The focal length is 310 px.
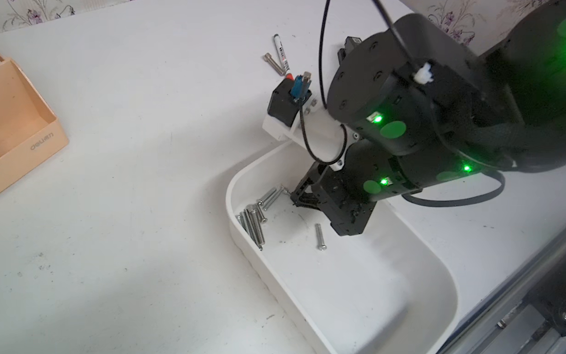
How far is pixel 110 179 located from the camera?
0.37m

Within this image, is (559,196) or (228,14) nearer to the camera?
(559,196)

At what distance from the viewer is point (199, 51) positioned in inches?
21.24

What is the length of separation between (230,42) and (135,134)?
0.25 m

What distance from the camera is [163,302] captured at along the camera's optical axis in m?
0.31

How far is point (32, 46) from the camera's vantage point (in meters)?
0.46

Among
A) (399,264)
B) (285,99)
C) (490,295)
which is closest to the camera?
(285,99)

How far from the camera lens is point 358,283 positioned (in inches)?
14.99

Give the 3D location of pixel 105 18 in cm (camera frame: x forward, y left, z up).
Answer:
(53.3, 32.1, 26.8)

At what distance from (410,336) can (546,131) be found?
22.6 cm

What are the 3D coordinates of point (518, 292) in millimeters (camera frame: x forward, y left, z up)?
(429, -282, -136)

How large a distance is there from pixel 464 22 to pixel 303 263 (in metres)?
0.67

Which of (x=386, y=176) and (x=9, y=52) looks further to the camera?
(x=9, y=52)

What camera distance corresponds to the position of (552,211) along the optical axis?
0.52 metres

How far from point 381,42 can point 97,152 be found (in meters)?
0.36

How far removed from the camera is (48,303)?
27.8cm

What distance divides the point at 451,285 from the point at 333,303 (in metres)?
0.12

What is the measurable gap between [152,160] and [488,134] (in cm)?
35.2

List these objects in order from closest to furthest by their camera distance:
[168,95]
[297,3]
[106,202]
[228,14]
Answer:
[106,202] < [168,95] < [228,14] < [297,3]

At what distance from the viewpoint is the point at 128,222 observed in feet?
1.14

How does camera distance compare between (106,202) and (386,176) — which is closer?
(386,176)

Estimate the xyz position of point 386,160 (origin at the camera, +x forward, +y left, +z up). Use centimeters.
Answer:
(28.1, -8.3, 1.2)

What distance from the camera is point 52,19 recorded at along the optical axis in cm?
50.1
